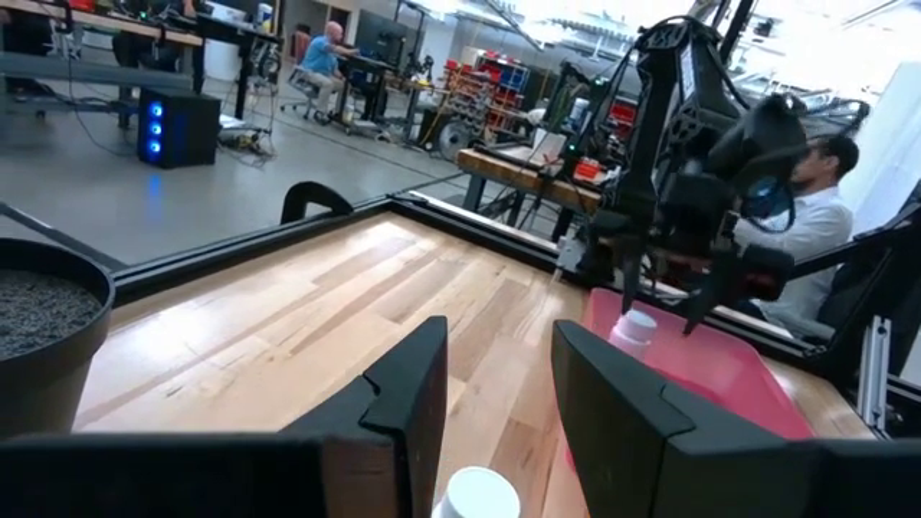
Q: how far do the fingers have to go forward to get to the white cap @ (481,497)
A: Roughly 7.0 cm ahead of the tips.
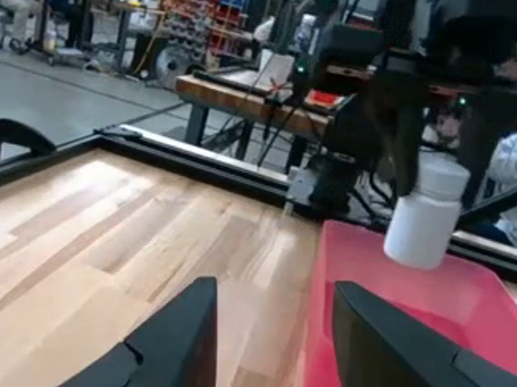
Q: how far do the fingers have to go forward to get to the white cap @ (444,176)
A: Roughly 21.8 cm ahead of the tips.
